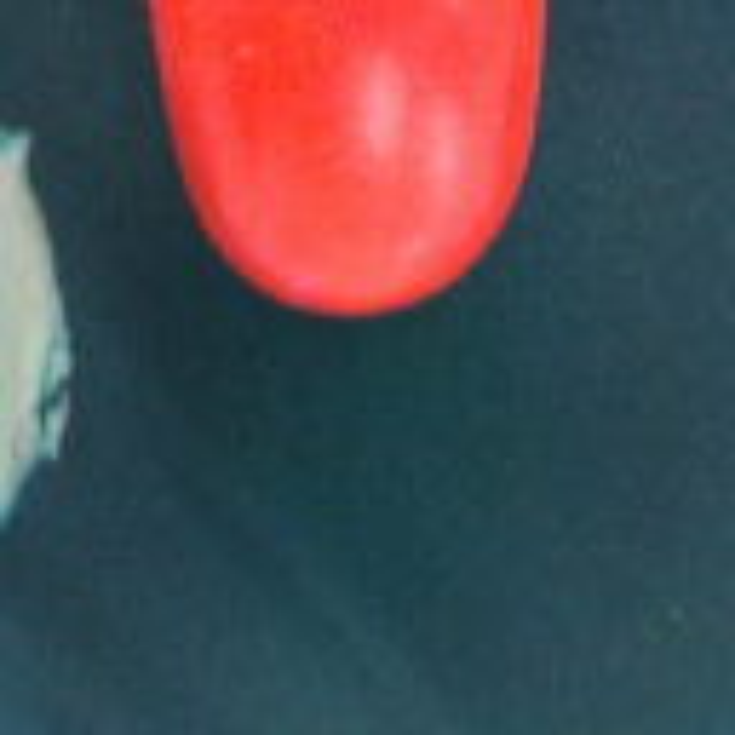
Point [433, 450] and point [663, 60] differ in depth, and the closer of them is point [663, 60].
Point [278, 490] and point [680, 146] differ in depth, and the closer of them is point [680, 146].
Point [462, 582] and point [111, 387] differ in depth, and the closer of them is point [111, 387].
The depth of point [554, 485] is 15.2 centimetres.
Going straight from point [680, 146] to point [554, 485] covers 5.9 centimetres.
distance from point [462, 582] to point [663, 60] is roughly 9.5 centimetres
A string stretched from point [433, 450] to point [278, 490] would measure 3.5 centimetres.
